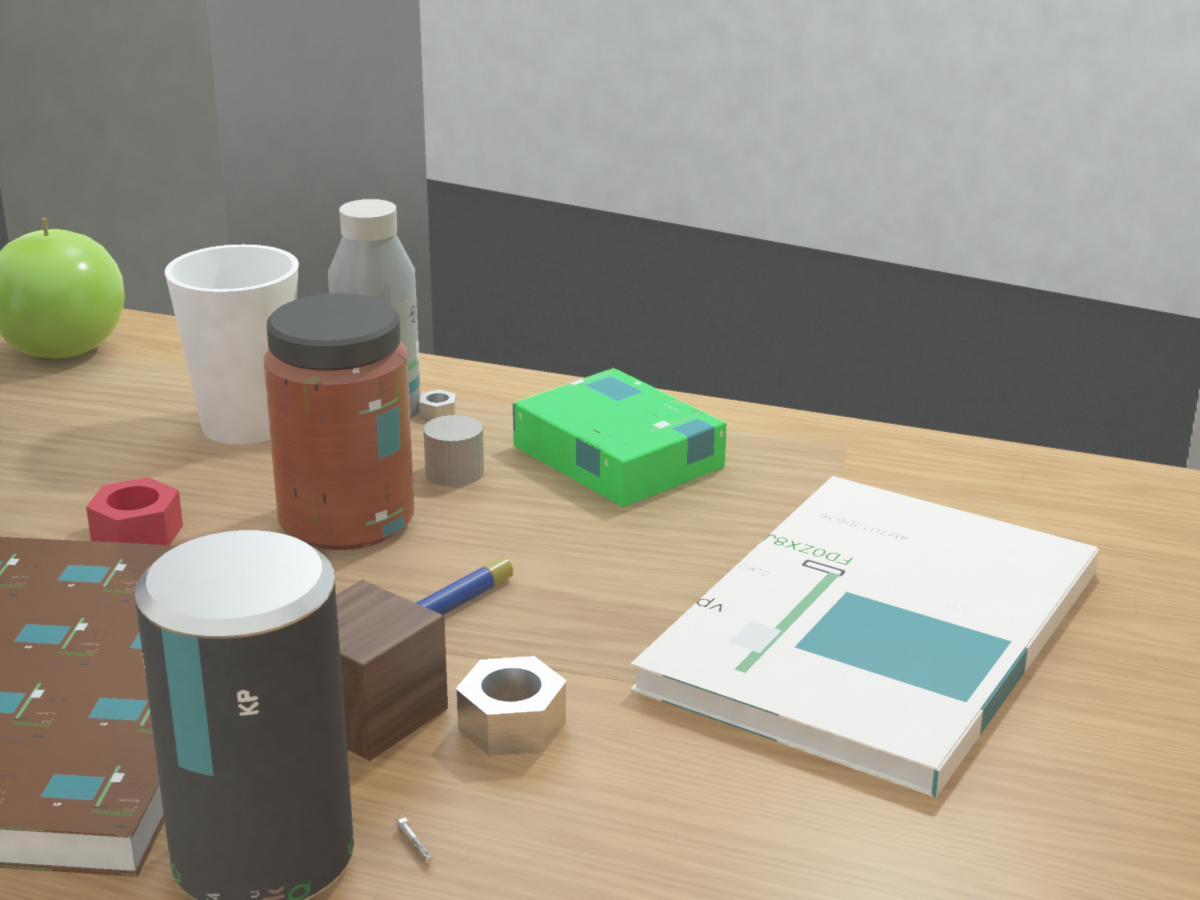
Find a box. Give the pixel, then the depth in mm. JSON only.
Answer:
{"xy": [619, 436], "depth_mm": 900}

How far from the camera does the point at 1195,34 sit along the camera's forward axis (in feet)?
10.470

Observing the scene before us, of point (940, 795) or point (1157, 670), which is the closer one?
point (940, 795)

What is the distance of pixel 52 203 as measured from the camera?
7.003 ft

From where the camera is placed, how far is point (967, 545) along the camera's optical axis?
2.715 feet

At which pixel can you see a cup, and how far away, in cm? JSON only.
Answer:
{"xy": [230, 332], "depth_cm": 91.2}

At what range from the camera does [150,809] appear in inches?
25.66

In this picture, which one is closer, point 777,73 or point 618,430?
point 618,430

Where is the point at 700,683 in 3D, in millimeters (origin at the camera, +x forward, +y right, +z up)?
(724, 41, -96)

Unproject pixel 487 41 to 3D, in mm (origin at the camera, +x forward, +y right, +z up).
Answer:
(3913, -250, 908)

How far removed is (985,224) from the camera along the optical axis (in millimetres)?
3526

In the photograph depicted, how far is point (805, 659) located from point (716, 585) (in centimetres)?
6.9

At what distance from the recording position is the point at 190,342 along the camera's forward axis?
924mm

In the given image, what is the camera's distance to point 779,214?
3.737 meters

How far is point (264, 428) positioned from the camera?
3.113 feet

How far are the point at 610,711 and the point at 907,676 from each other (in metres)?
0.124

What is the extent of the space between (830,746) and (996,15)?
2.890m

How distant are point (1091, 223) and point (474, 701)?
295.1 centimetres

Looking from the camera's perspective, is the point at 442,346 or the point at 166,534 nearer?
the point at 166,534
